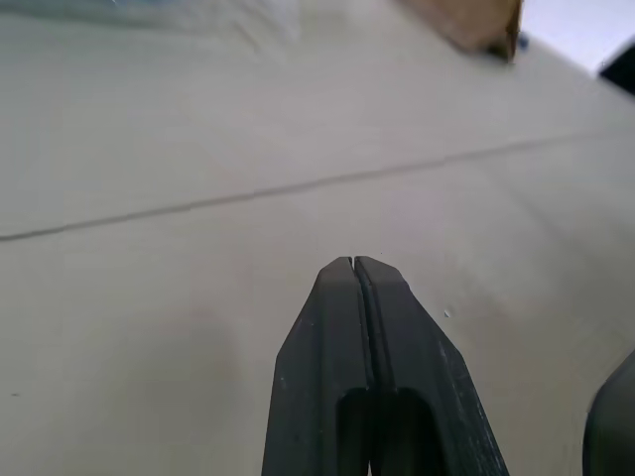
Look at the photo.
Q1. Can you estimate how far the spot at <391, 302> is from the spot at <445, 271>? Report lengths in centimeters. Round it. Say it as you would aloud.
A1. thirteen centimetres

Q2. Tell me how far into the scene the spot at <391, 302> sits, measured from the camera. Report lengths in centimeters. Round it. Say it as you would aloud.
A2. seven centimetres

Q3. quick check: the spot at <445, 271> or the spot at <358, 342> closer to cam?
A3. the spot at <358, 342>

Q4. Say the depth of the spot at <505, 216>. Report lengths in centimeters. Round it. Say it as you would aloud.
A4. twenty-five centimetres

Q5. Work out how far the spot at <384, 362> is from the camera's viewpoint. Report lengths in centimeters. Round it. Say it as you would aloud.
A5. six centimetres

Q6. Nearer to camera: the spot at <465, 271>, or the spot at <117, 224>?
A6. the spot at <117, 224>

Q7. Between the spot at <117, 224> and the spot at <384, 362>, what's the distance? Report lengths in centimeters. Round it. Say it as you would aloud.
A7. fourteen centimetres

